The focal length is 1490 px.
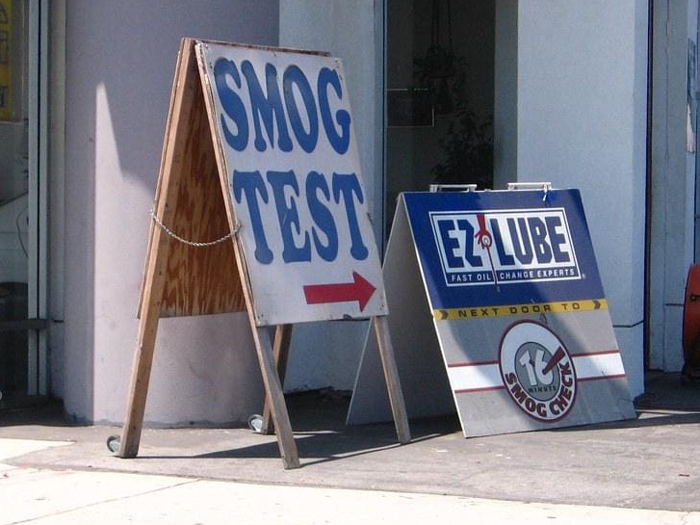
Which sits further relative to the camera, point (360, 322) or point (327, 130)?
point (360, 322)

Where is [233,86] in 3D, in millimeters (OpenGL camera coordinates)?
(-672, 1017, -8650)

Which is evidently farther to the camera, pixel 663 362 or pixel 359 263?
pixel 663 362

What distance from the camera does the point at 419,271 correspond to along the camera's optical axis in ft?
32.3

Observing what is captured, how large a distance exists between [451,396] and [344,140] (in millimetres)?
2078

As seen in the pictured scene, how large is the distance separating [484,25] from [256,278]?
254 inches

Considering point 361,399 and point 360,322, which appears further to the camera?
point 360,322

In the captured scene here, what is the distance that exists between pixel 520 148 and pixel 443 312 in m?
2.12

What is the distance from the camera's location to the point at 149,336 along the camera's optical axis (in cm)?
858

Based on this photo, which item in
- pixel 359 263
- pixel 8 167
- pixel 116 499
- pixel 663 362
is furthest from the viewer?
pixel 663 362

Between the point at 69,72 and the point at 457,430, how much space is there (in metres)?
3.52

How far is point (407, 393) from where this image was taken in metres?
10.1

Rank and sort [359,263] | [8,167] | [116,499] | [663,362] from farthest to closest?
[663,362] → [8,167] → [359,263] → [116,499]

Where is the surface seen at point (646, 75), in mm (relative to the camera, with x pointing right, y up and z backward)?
(2225, 1401, -11184)

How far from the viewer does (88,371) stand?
32.7ft

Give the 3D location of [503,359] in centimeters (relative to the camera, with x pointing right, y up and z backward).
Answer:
(99, -63, -966)

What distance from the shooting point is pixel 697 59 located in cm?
1445

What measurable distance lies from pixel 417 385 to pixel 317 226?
1.70 meters

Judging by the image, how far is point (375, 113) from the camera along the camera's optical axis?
1168 centimetres

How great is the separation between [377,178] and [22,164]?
8.94ft

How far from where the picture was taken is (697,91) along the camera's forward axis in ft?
49.4

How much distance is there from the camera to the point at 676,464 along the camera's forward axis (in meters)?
8.44

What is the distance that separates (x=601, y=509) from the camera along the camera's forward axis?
7.31 m
